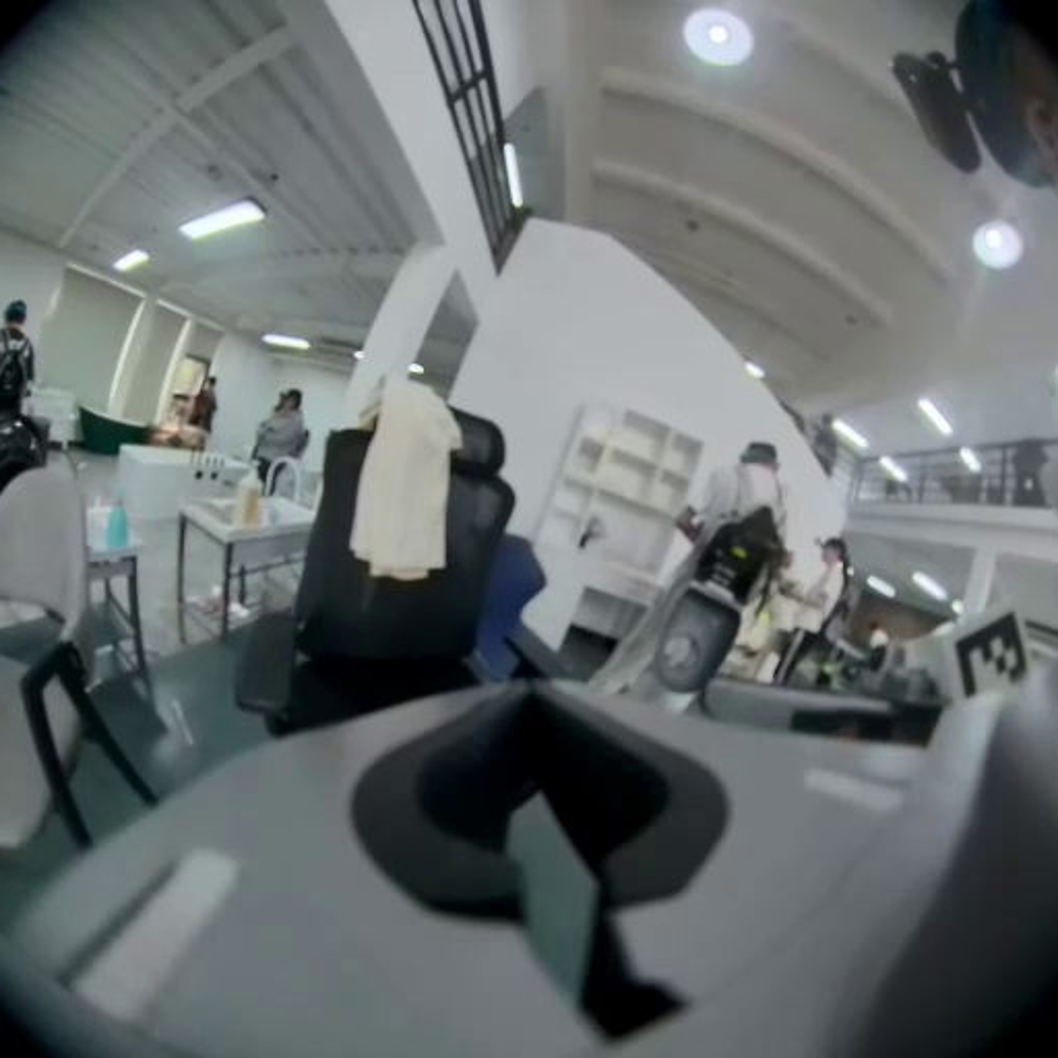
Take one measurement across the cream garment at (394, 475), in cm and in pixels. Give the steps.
Actual span: about 20.7 cm
Edge pixels: (360, 473), (449, 479)
Span in pixels = sqrt((449 - 360)^2 + (479 - 473)^2) = 89 px
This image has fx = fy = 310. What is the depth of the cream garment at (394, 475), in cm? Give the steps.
Distance from the camera = focal length * actual span / span in pixels = 310 * 20.7 / 89 = 72.1 cm
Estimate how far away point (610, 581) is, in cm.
201.1
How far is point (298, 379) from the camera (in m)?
4.646
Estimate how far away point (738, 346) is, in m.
4.486
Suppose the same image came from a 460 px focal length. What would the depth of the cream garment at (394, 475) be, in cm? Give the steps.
Distance from the camera = focal length * actual span / span in pixels = 460 * 20.7 / 89 = 107.0 cm
